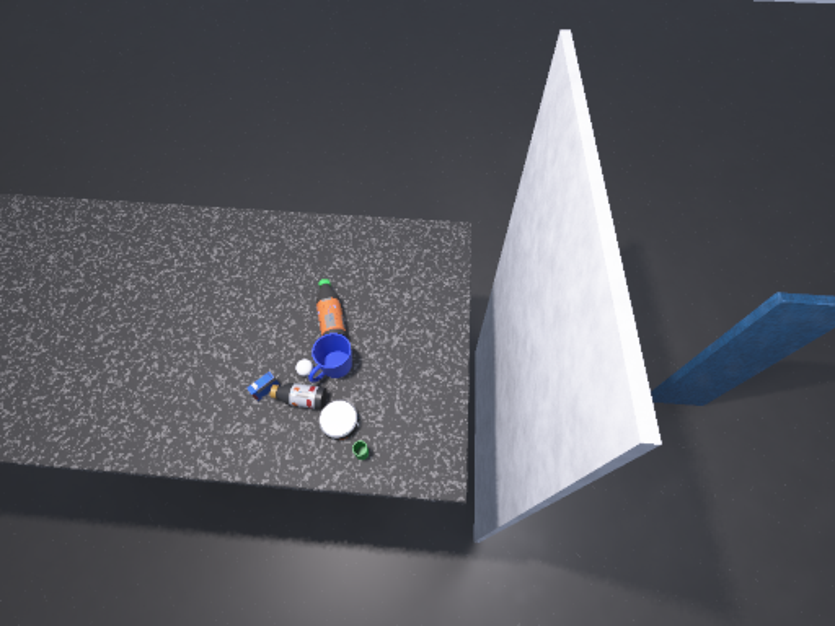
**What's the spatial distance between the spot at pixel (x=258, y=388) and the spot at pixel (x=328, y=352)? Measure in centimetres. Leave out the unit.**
18.1

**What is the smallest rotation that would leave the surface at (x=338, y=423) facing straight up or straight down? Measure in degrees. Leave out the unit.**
0

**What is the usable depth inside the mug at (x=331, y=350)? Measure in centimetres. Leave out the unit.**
7.3

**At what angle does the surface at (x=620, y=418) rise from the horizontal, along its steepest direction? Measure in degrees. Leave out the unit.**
90

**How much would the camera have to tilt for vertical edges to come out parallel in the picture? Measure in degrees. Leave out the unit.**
58

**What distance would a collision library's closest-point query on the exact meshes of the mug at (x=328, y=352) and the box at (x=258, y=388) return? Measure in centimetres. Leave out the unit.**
8.0

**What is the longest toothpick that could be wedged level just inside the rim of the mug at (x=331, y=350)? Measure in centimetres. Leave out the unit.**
8.3

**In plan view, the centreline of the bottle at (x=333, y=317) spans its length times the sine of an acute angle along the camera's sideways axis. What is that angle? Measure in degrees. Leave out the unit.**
15

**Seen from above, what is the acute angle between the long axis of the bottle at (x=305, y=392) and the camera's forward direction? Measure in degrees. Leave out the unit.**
82

